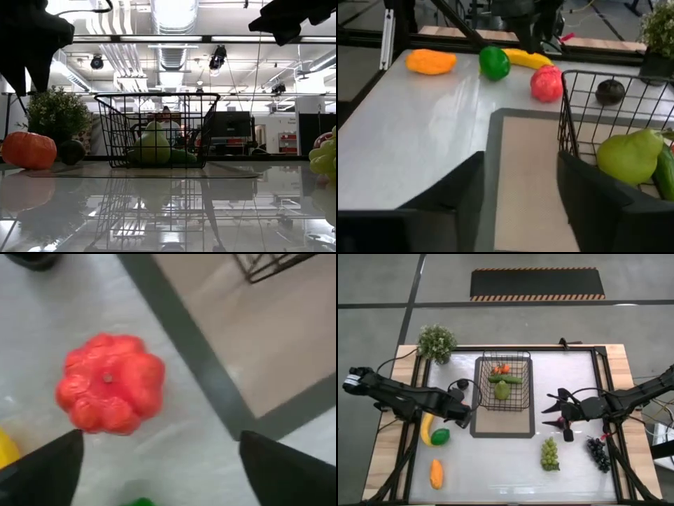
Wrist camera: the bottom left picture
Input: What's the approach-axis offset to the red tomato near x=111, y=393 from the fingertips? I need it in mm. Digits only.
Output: 58
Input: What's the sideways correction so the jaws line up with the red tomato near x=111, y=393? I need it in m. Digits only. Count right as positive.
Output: -0.028
